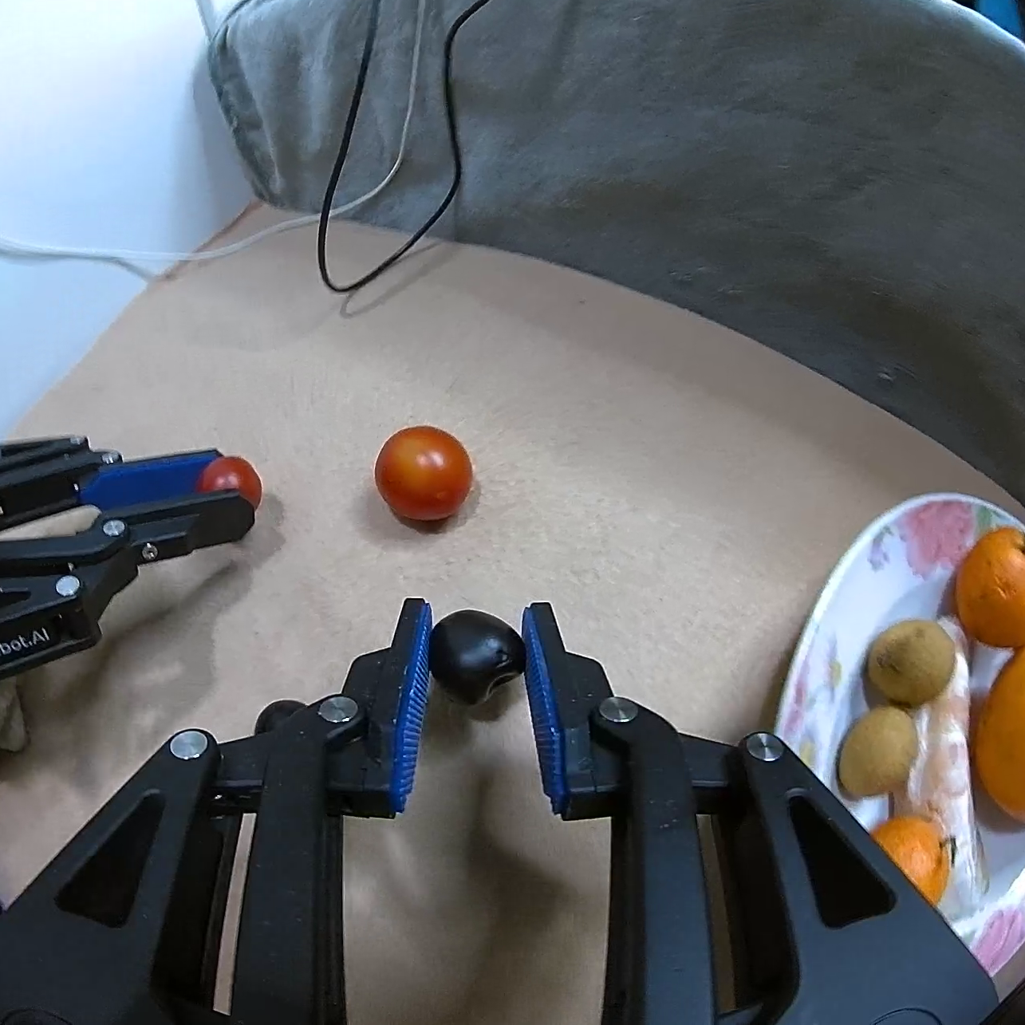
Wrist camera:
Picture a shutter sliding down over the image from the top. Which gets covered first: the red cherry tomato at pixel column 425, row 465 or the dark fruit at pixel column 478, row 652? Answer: the red cherry tomato
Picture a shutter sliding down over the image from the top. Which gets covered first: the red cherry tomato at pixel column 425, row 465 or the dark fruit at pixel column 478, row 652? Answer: the red cherry tomato
